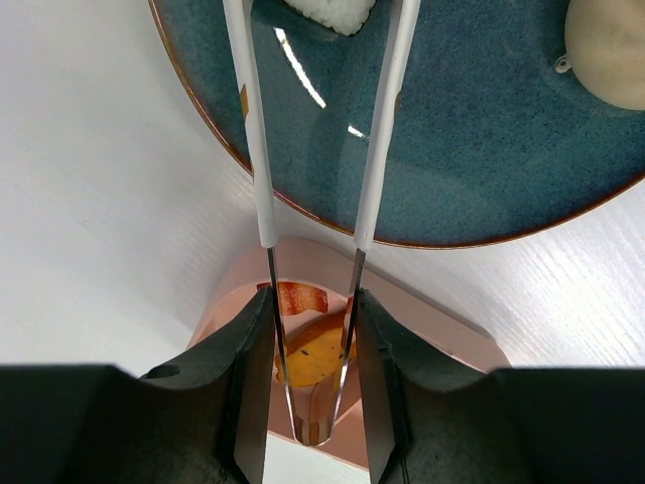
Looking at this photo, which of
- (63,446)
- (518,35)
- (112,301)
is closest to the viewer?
(63,446)

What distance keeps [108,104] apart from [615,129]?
0.688ft

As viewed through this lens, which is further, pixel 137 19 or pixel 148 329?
pixel 148 329

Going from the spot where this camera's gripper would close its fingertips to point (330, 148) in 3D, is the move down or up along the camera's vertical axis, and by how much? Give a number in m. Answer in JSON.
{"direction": "up", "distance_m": 0.059}

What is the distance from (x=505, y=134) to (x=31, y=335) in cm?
28.5

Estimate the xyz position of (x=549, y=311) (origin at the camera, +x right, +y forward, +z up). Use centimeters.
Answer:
(13.2, 22.7, -3.8)

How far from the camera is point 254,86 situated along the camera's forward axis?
0.391 ft

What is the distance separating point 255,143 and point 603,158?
138mm

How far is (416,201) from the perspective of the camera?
16.9cm

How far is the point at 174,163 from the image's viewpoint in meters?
0.18

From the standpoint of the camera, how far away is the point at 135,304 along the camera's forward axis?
22.6cm

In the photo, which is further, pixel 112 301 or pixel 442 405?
pixel 112 301

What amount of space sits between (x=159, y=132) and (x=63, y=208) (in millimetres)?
67

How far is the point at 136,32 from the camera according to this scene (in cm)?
15.4

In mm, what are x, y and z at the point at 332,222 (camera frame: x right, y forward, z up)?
(3, 165, 10)

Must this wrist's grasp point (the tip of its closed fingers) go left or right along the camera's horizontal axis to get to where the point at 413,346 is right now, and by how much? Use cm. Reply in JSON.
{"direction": "right", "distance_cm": 2.2}

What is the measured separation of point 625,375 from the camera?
0.03 meters

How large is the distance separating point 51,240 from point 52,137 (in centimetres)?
5.7

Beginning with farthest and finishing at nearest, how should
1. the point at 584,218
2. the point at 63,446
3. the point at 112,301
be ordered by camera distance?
the point at 112,301 → the point at 584,218 → the point at 63,446

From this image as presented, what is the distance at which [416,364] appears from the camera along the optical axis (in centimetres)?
7.7

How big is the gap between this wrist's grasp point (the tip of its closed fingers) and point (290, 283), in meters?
0.04

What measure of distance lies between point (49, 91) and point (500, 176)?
7.71 inches

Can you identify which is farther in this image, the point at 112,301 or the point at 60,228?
the point at 112,301

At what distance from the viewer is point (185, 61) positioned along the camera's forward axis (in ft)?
0.44

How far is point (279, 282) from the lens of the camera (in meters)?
0.18

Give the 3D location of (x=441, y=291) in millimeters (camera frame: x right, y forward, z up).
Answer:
(66, 220, -26)

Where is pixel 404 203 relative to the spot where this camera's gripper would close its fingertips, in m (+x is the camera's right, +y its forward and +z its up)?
(0.036, 0.020, 0.038)
